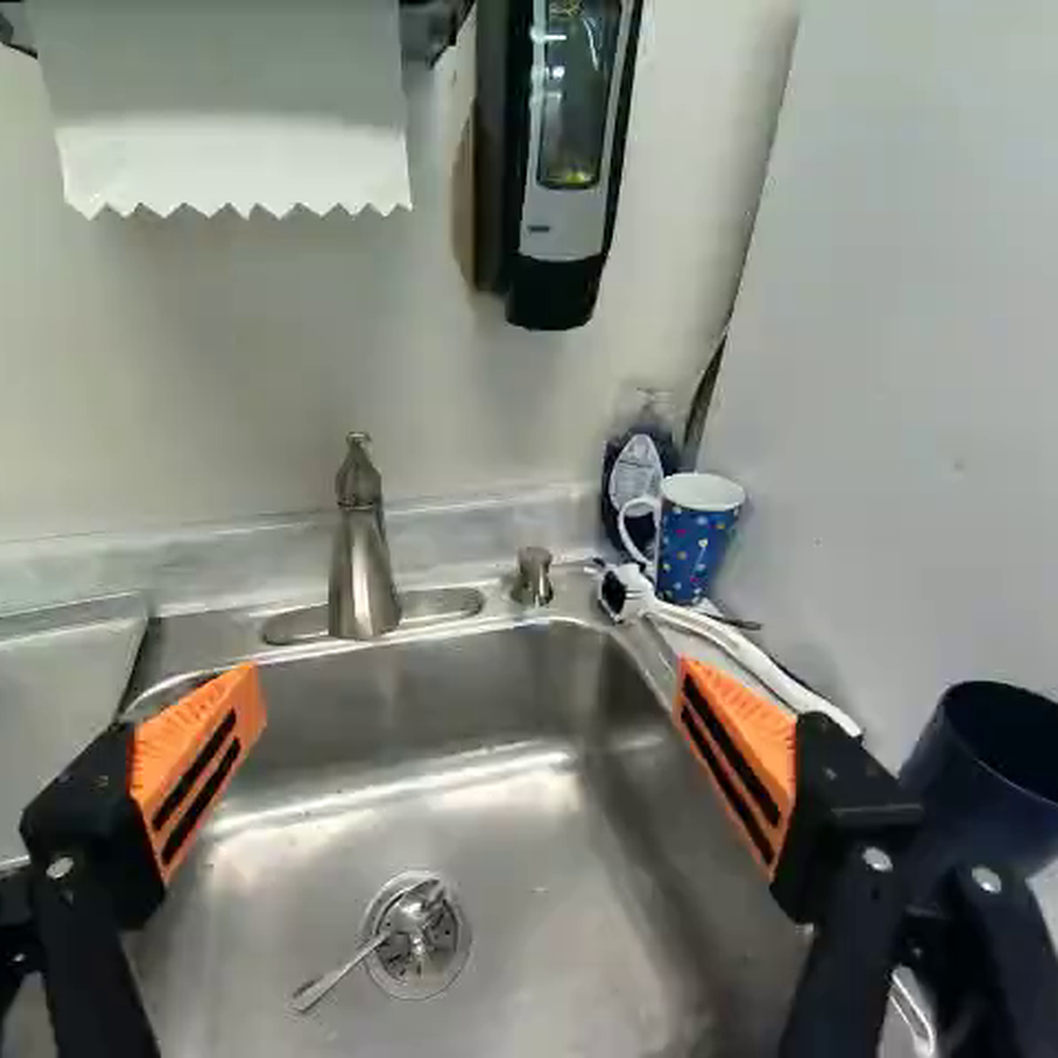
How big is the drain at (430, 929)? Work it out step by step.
True span ≈ 9.0 cm
Edges: (378, 947), (464, 919)
Apparent span = √((464 - 378)² + (947 - 919)²) = 90 px
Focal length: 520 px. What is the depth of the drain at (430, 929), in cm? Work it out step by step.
Distance = focal length · true span / apparent span = 520 · 9.0 / 90 = 52.0 cm
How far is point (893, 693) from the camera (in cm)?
42.4
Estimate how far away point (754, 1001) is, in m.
0.396
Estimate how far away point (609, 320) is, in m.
0.595
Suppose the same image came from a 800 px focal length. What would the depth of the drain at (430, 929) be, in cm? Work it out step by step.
Distance = focal length · true span / apparent span = 800 · 9.0 / 90 = 80.0 cm
